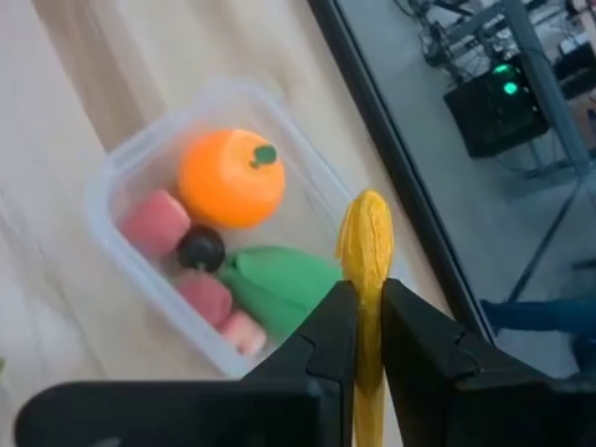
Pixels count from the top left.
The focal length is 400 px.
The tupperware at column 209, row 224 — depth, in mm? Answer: 206
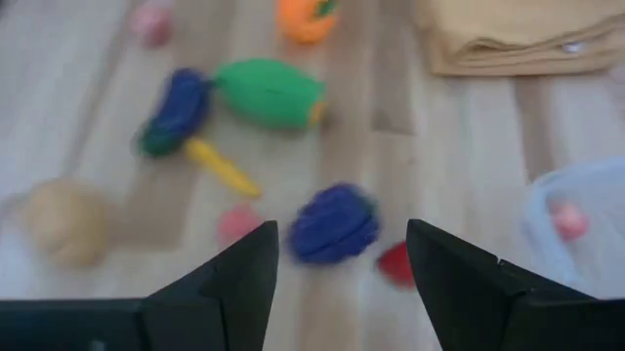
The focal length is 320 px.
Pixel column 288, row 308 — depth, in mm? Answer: 212
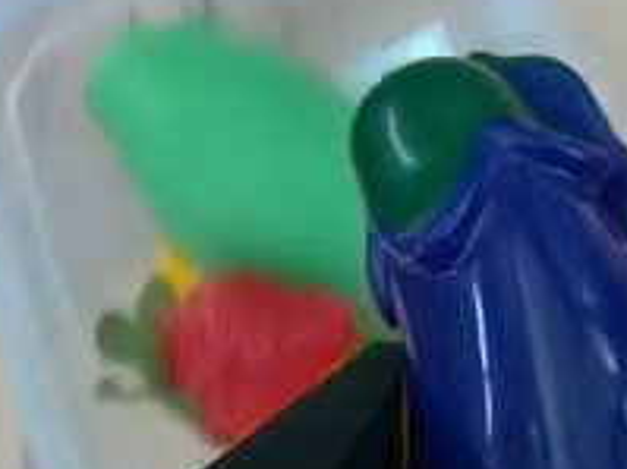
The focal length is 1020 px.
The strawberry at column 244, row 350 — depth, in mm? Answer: 185
